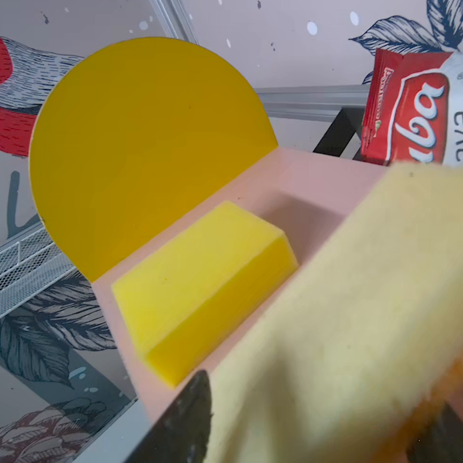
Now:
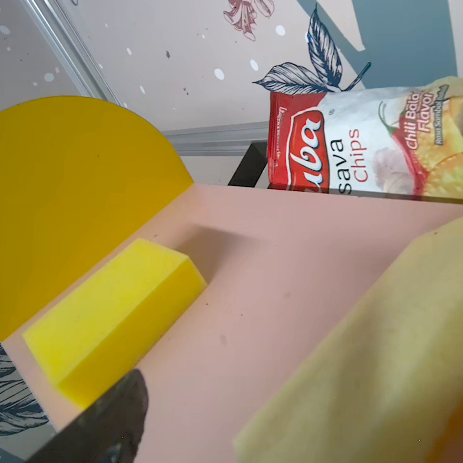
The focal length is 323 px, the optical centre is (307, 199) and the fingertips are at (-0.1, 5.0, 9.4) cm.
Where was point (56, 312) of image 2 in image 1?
[143, 268]
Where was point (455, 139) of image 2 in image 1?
out of view
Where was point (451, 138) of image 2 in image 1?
out of view
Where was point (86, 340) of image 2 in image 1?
[173, 310]
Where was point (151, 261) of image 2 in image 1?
[242, 229]
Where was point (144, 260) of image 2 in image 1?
[234, 226]
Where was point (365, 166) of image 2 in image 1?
out of view
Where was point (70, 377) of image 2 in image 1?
[157, 349]
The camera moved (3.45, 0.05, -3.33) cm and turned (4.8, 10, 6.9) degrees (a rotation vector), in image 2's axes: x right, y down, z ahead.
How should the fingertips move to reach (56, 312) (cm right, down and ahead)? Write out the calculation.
In image 1: (143, 268)
Lens distortion: small, but non-square pixels can throw off triangulation
Depth ~ 20.2 cm
Right of the camera ~ -15.8 cm
Down from the camera ~ 6.6 cm
Offset = (right, down, depth) - fingertips = (-15.8, 6.6, 20.2) - (-0.1, 5.0, 9.4) = (-15.7, 1.6, 10.8) cm
Between the fingers? no
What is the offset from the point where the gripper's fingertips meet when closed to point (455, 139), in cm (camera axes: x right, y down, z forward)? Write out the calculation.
In image 1: out of view, so can't triangulate
Depth ~ 19.9 cm
Right of the camera ~ 9.1 cm
Down from the camera ~ -3.4 cm
Offset = (right, down, depth) - fingertips = (9.1, -3.4, 19.9) - (-0.1, 5.0, 9.4) = (9.2, -8.4, 10.5) cm
Between the fingers? no
